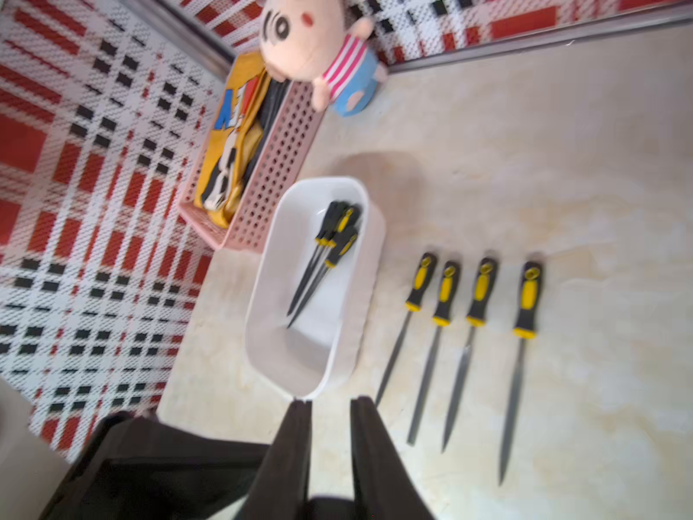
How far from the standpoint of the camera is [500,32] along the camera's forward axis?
36.6 cm

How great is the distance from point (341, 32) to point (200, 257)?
529 millimetres

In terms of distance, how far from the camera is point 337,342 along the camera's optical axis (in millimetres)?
303

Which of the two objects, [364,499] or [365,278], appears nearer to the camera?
[364,499]

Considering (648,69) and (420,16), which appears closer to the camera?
(648,69)

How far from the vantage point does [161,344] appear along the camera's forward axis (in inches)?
25.88

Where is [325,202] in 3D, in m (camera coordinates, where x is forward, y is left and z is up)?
(0.433, 0.033, 0.081)

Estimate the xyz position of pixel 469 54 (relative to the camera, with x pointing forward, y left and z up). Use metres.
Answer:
(0.371, -0.152, 0.239)

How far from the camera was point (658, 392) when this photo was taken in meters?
0.215

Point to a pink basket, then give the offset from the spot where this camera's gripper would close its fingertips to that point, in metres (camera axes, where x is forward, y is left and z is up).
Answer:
[282,171], offset (0.387, 0.103, 0.188)

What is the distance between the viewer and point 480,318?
28.0cm

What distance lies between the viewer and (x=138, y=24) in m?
0.484

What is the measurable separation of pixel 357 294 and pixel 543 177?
209 mm

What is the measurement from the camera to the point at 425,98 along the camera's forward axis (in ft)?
1.269

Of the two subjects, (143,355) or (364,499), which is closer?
(364,499)

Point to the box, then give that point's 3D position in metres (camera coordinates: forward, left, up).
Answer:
(369, 279), at (0.353, -0.027, -0.021)

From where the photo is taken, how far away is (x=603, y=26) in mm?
292

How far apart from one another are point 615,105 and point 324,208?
1.066 feet

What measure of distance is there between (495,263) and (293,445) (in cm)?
26.3
